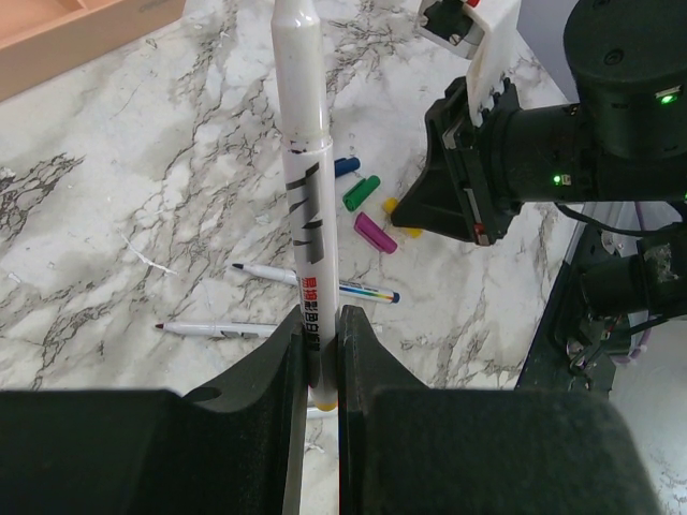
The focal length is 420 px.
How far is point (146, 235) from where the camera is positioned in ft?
0.85

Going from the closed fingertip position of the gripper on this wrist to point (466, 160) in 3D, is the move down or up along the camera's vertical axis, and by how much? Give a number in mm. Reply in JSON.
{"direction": "up", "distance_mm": 79}

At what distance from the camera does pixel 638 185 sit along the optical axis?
213 mm

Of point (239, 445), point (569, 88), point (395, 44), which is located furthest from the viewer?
point (569, 88)

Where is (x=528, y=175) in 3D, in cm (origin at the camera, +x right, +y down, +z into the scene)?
(10.5, -5.1, 24.2)

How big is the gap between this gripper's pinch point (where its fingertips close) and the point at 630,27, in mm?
151

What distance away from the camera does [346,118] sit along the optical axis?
0.37 metres

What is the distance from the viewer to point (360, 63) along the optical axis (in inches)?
15.56

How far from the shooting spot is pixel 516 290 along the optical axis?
1.422 ft

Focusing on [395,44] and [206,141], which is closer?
[206,141]

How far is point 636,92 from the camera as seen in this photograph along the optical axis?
152mm

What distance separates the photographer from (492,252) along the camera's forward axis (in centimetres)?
42.7

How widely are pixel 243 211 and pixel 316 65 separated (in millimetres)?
230

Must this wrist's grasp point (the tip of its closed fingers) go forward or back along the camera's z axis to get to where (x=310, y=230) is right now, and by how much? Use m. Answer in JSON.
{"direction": "back", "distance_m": 0.058}

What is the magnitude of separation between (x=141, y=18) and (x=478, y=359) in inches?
14.55

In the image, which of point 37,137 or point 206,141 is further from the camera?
point 206,141

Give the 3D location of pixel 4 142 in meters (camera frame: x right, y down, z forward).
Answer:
(-0.190, -0.067, 0.231)

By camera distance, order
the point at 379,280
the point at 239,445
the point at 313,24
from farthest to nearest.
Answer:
1. the point at 379,280
2. the point at 313,24
3. the point at 239,445

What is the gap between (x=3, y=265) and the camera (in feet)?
0.71

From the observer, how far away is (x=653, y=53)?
145 millimetres

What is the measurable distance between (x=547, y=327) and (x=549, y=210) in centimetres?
14.7

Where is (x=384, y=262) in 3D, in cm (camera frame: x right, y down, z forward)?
(3.1, -0.1, 35.1)

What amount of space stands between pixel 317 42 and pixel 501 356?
1.244 feet

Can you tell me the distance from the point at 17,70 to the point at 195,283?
149 mm

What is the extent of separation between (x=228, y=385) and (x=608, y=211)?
63.1 cm

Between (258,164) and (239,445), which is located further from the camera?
(258,164)

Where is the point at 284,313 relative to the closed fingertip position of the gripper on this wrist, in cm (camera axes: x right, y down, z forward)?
(-3.6, 1.7, 14.5)
